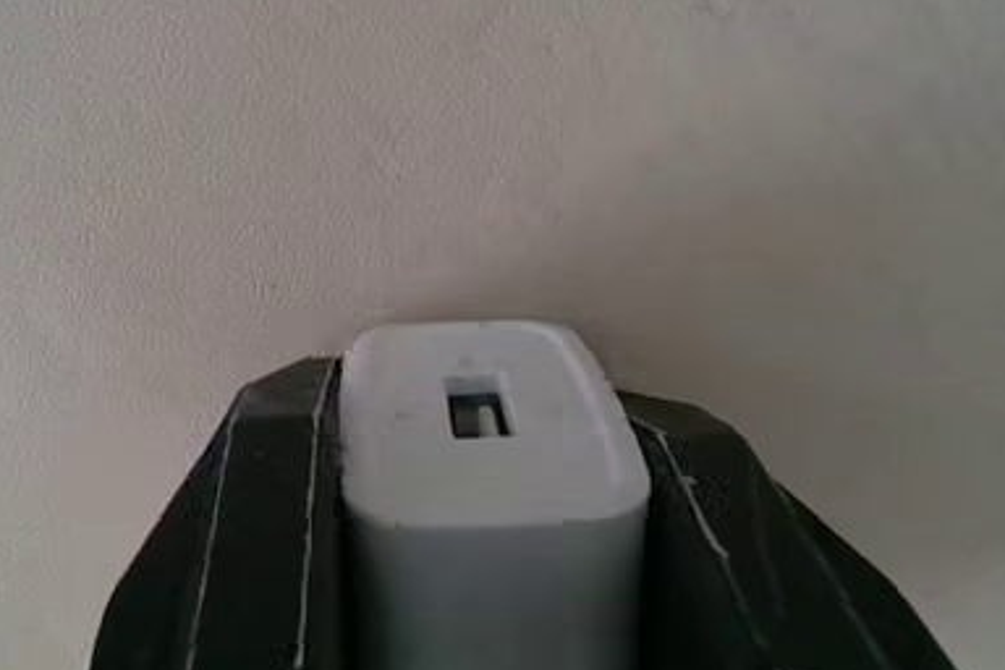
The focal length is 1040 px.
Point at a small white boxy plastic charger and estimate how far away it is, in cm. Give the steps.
Location: (495, 485)
Edge pixels: (357, 618), (635, 610)
Span in the image = sqrt((635 - 357)**2 + (618 - 610)**2) = 278 px
True span ~ 2.0 cm
Depth = focal length * true span / span in the image = 1040 * 2.0 / 278 = 7.5 cm
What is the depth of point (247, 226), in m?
0.101
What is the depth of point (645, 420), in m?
0.083
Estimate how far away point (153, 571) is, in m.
0.066
